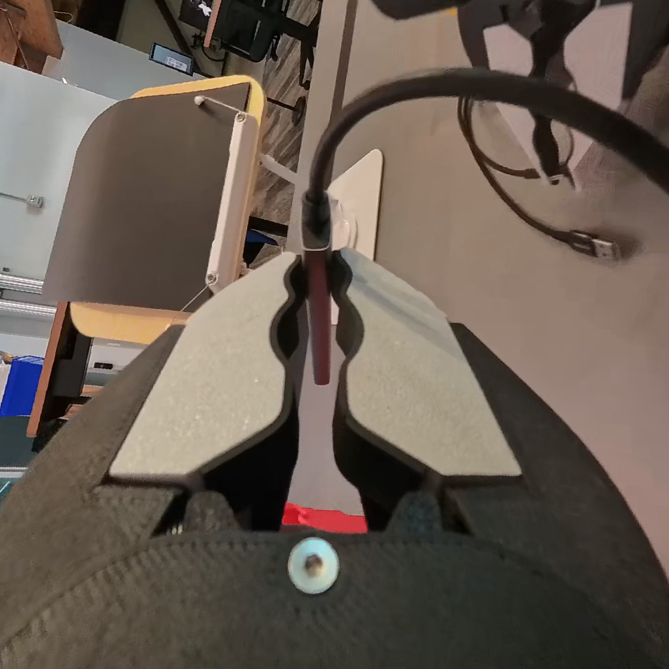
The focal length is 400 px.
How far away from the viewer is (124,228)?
0.483 metres

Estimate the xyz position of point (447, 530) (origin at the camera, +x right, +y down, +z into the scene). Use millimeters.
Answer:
(17, 29, 65)

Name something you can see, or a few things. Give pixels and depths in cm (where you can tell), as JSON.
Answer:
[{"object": "thin dark red hub", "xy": [318, 319], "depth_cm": 13.5}, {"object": "thick black lead", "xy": [512, 90], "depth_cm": 5.8}, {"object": "grey counter", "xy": [485, 327]}]

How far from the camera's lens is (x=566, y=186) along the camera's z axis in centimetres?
26.5

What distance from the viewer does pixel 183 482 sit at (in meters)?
0.064

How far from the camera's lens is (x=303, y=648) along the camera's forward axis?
4.7cm

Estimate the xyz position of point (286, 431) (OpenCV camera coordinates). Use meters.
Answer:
(-0.009, 0.017, 0.076)

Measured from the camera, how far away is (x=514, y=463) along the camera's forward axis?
2.70 inches

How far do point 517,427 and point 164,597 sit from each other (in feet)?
0.192

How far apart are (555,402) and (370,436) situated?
9.05 inches

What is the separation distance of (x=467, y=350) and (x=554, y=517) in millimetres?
35

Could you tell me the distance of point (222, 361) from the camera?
8.4 centimetres

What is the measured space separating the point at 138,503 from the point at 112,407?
2.1 cm

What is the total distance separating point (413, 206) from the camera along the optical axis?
41.5cm

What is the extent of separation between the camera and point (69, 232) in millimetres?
547
